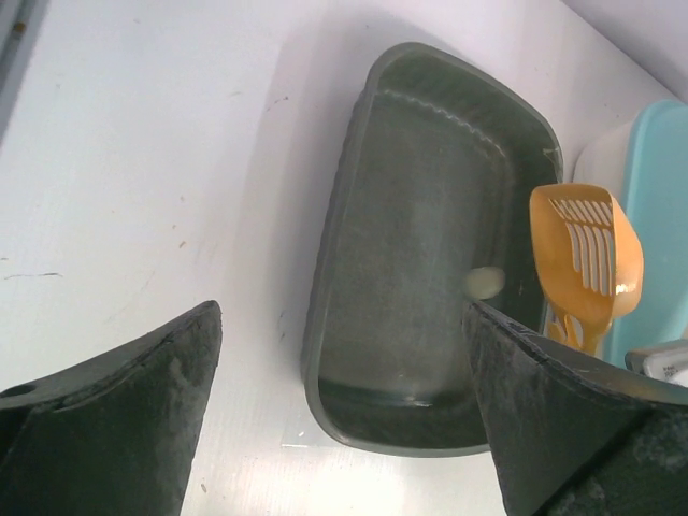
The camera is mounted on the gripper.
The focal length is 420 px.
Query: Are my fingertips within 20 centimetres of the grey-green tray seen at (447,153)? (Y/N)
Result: N.
